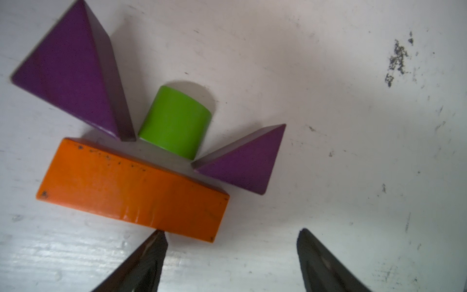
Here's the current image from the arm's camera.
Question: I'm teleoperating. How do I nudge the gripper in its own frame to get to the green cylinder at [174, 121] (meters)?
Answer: left 0.032 meters, up 0.059 meters, forward 0.022 meters

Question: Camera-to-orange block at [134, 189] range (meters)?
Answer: 0.085 meters

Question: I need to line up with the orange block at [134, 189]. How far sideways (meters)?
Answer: left 0.052 meters

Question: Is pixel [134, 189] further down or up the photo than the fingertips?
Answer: up

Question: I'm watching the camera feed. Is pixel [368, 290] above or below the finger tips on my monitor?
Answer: below

